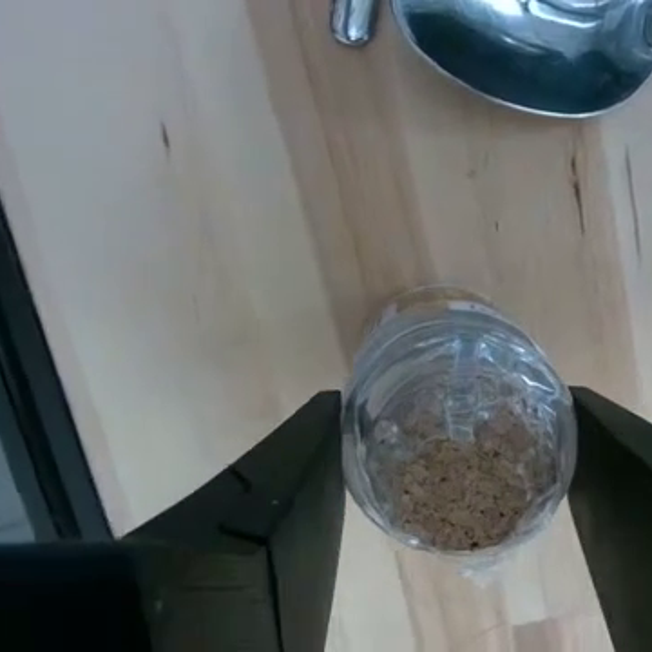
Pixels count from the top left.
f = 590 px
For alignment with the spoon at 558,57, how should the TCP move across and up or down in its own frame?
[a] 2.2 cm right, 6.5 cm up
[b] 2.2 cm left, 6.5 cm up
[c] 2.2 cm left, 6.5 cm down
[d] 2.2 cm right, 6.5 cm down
a
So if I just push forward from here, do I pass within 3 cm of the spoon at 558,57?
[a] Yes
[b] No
b
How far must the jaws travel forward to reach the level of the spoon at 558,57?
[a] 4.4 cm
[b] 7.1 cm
a
